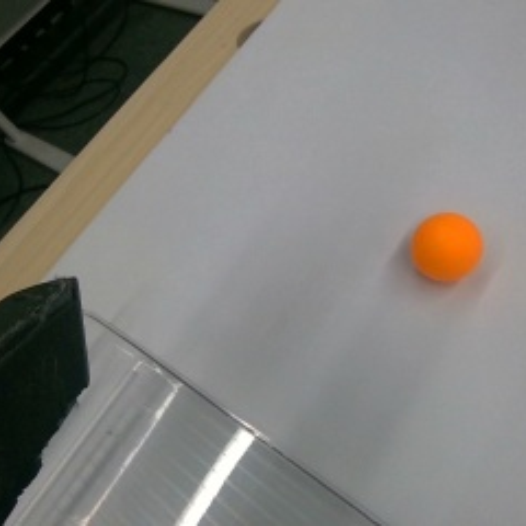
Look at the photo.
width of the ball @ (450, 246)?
Roughly 4.0 centimeters.
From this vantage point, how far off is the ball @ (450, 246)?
It's about 26.5 centimeters away.
